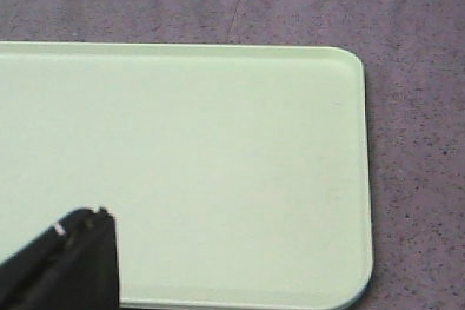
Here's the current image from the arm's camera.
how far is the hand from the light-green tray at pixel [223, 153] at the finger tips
0.309 metres
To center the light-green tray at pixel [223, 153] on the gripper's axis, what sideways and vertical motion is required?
0.052 metres to the left and 0.123 metres down
